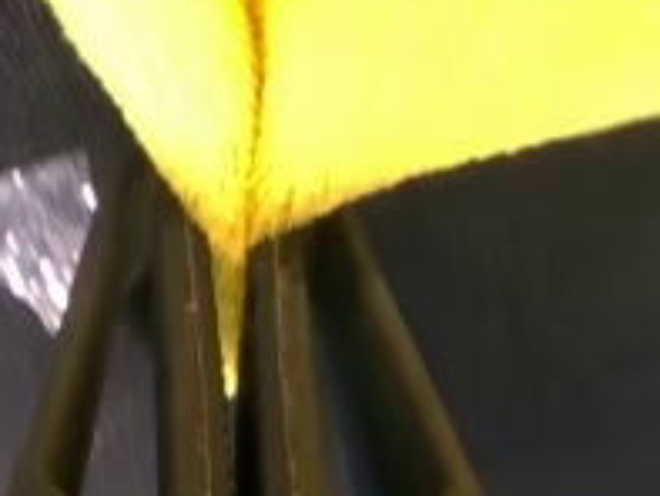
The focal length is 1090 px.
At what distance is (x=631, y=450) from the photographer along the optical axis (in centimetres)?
16.9

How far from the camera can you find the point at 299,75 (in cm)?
11.8

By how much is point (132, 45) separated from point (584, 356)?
0.261ft

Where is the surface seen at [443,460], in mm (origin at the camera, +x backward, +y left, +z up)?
(-95, -9, -18)

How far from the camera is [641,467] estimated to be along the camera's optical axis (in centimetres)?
17.1

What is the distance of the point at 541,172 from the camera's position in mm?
140

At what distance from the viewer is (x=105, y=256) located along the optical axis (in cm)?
11.1

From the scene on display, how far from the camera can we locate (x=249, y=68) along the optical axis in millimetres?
114

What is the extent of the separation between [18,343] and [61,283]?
0.013 meters

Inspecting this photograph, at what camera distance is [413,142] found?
0.412ft

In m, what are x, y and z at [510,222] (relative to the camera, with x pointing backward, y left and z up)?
(-0.144, -0.022, 0.003)

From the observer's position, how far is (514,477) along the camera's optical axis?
0.170 metres

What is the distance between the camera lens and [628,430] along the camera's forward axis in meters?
0.166

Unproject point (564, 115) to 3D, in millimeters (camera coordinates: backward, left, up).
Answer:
(-132, -26, 15)

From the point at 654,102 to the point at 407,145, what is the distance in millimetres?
30
